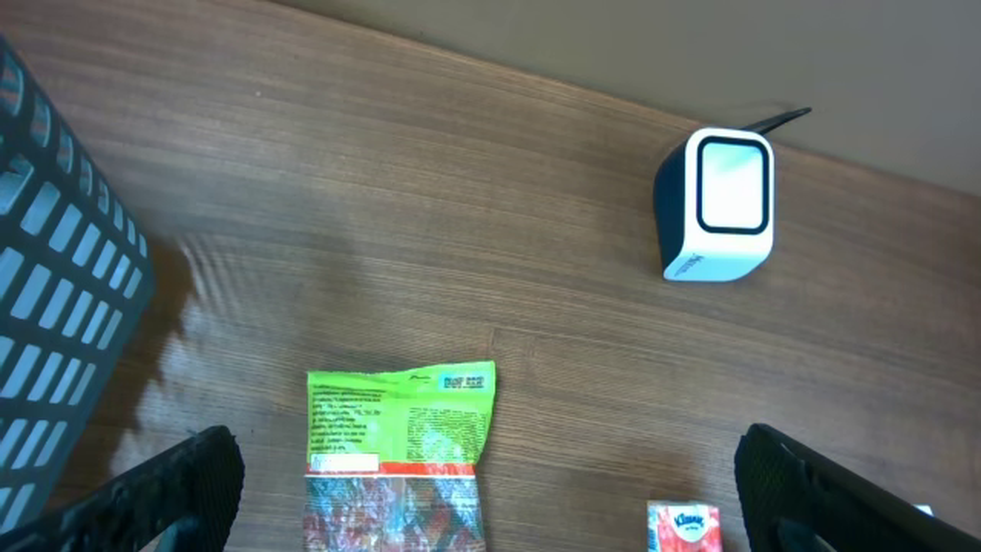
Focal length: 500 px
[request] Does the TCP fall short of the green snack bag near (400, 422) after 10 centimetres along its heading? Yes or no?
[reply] Yes.
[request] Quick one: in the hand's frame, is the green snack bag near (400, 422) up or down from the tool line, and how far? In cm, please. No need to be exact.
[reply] Down 18 centimetres.
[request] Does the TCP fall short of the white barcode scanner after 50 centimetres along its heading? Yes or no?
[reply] No.
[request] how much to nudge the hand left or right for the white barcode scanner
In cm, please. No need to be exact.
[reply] Right 19 centimetres.
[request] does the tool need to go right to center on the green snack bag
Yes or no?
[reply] No.
